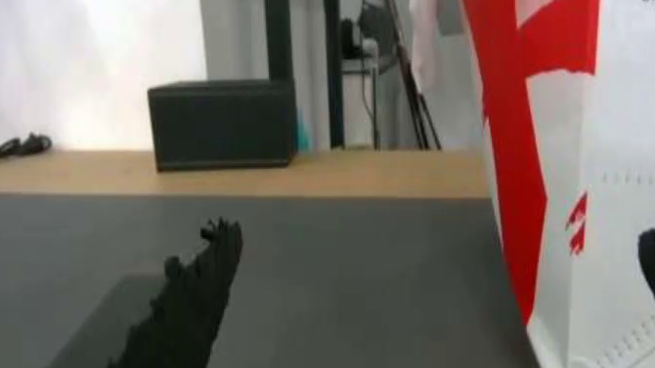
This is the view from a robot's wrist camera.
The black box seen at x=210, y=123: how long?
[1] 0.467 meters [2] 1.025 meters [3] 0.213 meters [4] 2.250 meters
[3] 0.213 meters
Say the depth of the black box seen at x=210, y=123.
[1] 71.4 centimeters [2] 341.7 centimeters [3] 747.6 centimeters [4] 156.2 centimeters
[1] 71.4 centimeters
